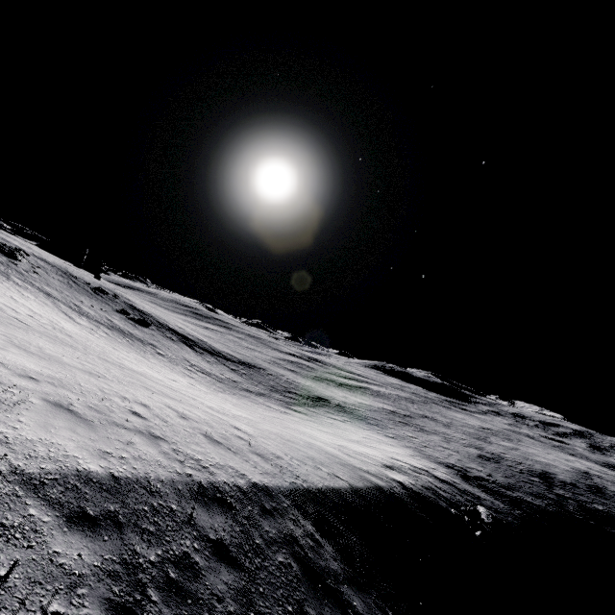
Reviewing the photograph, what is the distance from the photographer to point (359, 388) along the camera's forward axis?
3002 inches

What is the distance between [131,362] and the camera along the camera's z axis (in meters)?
19.2

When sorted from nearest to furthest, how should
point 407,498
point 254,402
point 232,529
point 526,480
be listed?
point 232,529 → point 407,498 → point 254,402 → point 526,480

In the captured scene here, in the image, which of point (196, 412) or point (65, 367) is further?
point (196, 412)

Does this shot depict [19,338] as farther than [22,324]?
No

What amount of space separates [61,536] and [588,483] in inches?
2521

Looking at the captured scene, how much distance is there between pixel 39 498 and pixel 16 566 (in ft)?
2.84

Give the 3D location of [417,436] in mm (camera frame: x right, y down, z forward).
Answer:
(15229, 17890, 42562)

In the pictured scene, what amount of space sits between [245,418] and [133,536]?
12420 millimetres

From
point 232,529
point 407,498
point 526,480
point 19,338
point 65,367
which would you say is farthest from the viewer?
point 526,480

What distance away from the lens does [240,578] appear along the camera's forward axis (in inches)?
200

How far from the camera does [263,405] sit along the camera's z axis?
3077 centimetres

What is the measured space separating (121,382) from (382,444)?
91.8 feet

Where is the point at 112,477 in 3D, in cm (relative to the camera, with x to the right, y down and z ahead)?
(-305, 266, 482)

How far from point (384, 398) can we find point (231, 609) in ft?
239

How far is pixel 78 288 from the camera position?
37.5 metres

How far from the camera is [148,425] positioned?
7.57 meters

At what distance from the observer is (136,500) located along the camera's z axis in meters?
4.81

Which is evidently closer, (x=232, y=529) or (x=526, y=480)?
(x=232, y=529)

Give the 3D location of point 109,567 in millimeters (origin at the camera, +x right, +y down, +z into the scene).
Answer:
(-2425, 3177, 3758)

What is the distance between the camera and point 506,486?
3366cm

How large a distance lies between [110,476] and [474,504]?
2796 cm

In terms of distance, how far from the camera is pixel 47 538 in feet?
11.5
